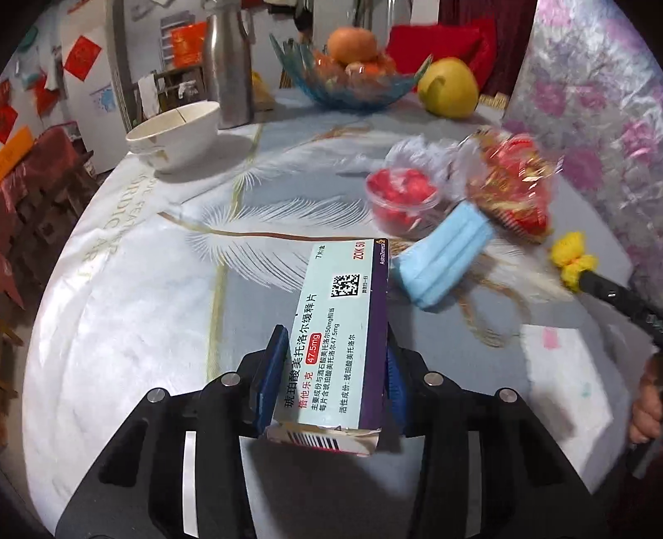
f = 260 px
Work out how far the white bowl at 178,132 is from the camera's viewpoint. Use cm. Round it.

Approximately 19 cm

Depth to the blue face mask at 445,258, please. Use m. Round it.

Approximately 0.14 m

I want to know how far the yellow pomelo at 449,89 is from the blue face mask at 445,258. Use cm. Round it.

Approximately 41 cm

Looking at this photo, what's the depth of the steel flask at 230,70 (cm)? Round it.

Approximately 25 cm

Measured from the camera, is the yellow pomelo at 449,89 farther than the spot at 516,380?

Yes

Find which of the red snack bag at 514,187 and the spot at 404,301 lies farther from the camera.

The red snack bag at 514,187

